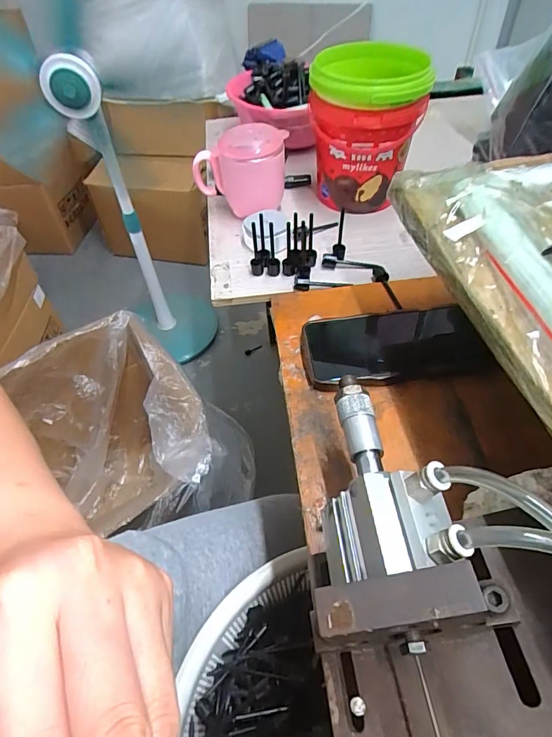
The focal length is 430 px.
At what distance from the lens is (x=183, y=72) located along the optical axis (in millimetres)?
1351

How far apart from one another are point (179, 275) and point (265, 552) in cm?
125.4

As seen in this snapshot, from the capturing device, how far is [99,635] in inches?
4.69

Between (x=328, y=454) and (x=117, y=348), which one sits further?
(x=117, y=348)

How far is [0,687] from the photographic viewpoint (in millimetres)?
109

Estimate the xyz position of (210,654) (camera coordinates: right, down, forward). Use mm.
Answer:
(-63, 278, 416)

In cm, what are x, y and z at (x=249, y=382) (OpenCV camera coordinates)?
(-8.2, 4.5, 132.3)

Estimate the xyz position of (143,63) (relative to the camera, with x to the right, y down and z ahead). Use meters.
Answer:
(-0.447, -1.031, 1.449)

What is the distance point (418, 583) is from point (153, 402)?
0.64m

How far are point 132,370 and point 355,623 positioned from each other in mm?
869

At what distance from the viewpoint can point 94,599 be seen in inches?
4.93

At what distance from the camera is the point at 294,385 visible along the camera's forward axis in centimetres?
38.5

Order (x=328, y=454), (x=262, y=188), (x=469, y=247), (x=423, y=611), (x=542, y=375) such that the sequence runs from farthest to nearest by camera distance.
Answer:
(x=262, y=188) > (x=328, y=454) > (x=469, y=247) > (x=542, y=375) > (x=423, y=611)

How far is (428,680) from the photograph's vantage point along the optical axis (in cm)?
21.9

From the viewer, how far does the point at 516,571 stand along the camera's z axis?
9.25 inches

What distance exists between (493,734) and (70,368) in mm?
856

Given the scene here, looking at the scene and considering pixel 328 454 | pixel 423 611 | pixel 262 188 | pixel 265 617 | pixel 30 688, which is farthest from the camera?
pixel 262 188

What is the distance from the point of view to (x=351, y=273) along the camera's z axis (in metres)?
0.49

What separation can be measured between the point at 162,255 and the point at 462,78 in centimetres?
120.1

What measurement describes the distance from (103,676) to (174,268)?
162.0 centimetres

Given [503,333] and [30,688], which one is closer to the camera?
[30,688]

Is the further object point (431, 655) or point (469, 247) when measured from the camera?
point (469, 247)

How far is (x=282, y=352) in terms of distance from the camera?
1.352 ft
